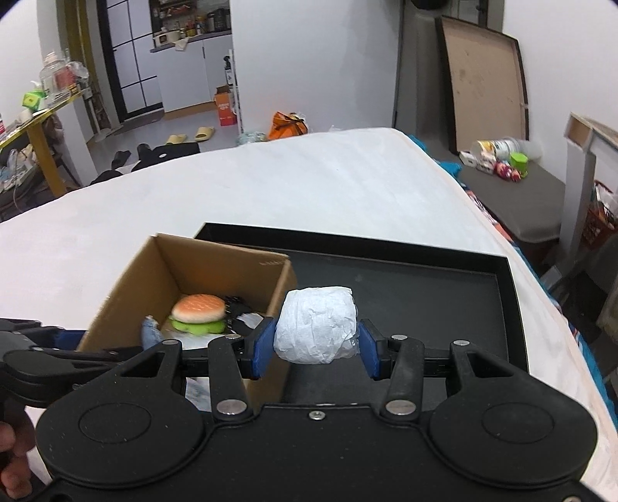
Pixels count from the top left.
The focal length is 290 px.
Is a toy burger in the frame? (Y/N)
Y.
Where in the image can you see a crumpled white paper ball?
(315,324)
Locate a brown cardboard box with one point.
(128,278)
Tell me how far it is between the surface at (170,63) and the surface at (493,144).
approx 2499 millimetres
